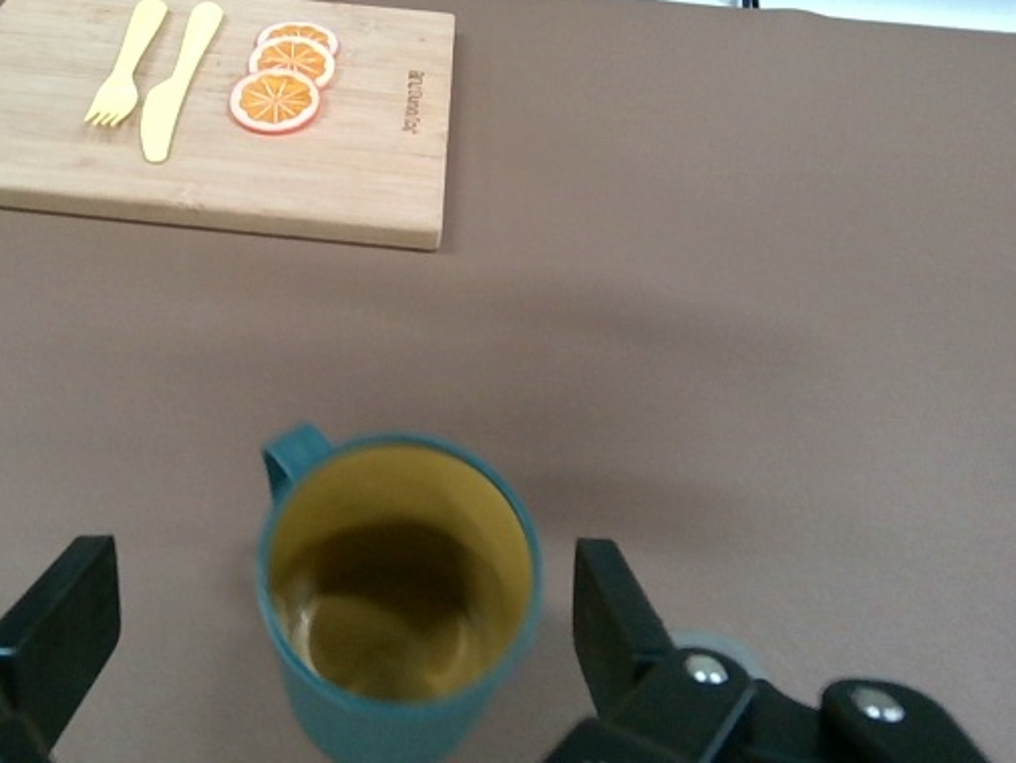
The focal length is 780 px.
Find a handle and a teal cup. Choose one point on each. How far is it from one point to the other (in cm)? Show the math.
Handle: at (296, 451), depth ≈ 26.2 cm
Teal cup: at (399, 552), depth ≈ 28.7 cm
Difference in the image plane ≈ 5.5 cm
Depth difference = 28.7 − 26.2 = 2.5 cm
Distance = √(difference in the image plane² + depth difference²) = √(5.5² + 2.5²) = 6.0 cm
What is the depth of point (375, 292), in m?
0.415
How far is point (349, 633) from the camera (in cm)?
28.9
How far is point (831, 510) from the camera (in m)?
0.344
